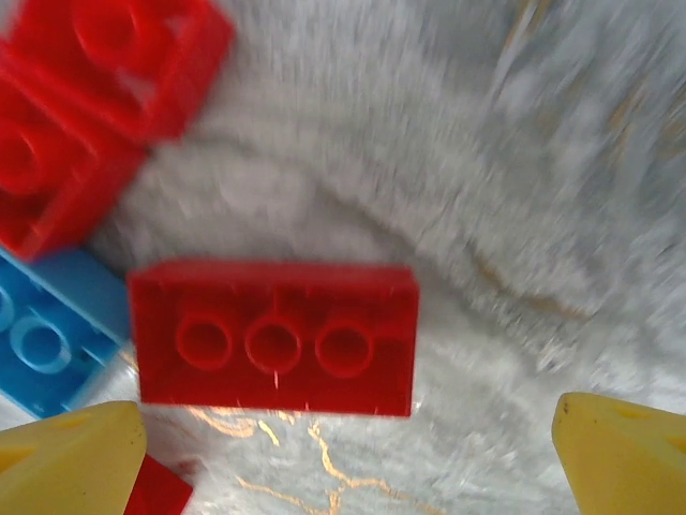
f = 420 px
1. Lateral shift needed to align the end effector with the red brick at (273, 338)?
left: 1.8 centimetres
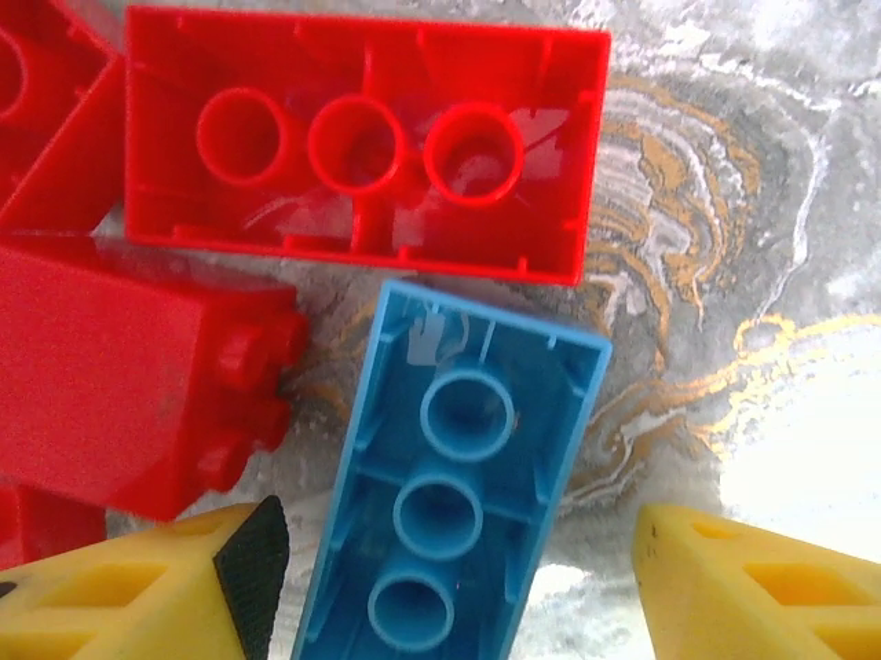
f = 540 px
2. Lateral shift needed to align the end effector with the upturned red lego at (364, 146)?
left: 1.5 centimetres
